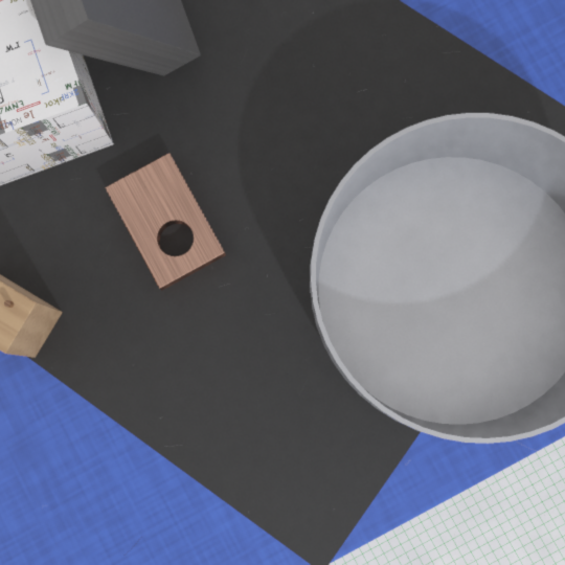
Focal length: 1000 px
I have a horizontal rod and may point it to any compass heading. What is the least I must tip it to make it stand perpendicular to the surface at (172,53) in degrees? 0 deg
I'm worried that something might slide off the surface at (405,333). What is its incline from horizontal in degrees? 0 deg
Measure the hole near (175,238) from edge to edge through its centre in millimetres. 25mm
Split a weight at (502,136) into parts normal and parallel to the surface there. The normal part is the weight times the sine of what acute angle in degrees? 2 deg
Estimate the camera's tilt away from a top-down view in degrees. 6 deg
